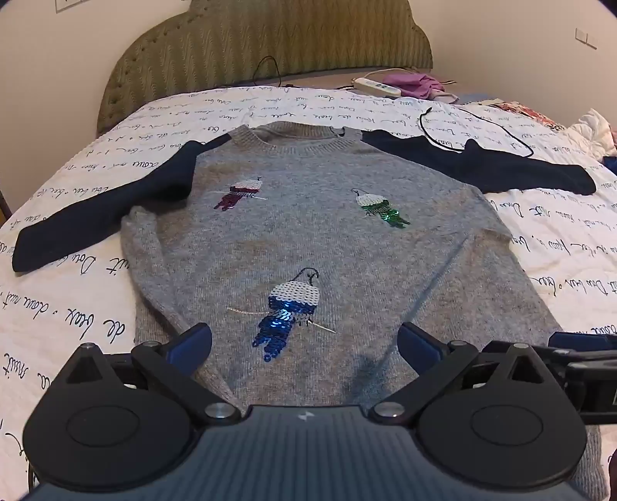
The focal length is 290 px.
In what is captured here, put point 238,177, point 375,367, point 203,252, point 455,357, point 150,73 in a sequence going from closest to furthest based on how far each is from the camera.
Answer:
point 455,357, point 375,367, point 203,252, point 238,177, point 150,73

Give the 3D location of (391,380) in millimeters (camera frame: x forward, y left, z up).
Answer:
(166, -54, -77)

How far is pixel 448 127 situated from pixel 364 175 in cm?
34.1

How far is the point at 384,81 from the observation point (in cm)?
94.5

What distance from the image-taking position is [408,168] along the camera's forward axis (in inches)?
14.05

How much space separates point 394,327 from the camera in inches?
7.69

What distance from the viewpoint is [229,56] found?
0.841 metres

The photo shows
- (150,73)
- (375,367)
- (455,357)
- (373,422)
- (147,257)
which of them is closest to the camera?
(373,422)

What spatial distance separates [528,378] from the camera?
0.227 ft

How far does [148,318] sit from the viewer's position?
190 millimetres

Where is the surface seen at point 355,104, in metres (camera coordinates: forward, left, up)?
(0.572, -0.110, 0.341)

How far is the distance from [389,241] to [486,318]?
0.365ft

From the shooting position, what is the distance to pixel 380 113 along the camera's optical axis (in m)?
0.539

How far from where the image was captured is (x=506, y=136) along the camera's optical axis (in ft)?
1.705

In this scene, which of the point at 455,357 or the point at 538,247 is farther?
the point at 538,247

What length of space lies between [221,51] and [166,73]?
0.217 m

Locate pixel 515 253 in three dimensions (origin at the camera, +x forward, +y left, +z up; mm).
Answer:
(254, -226, 5)

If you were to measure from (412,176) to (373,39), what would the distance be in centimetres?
138.7

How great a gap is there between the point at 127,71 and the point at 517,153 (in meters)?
1.088

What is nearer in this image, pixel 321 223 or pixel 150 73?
pixel 321 223

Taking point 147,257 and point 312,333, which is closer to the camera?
point 312,333

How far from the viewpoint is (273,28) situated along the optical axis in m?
0.865

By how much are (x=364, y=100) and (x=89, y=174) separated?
23.43 inches
